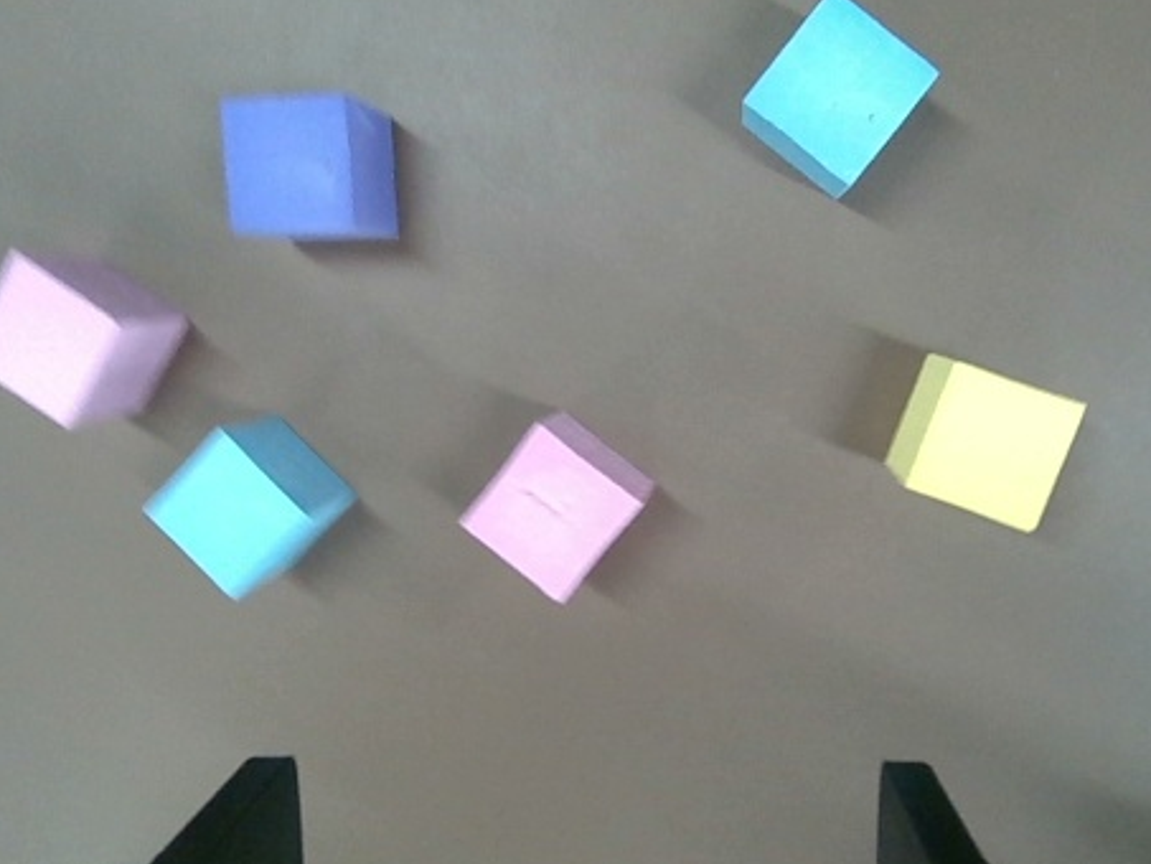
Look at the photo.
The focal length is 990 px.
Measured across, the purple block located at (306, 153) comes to 3.1 inches.
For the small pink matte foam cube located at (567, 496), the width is 2.4 inches.
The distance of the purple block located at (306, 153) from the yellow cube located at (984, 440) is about 13.0 inches.
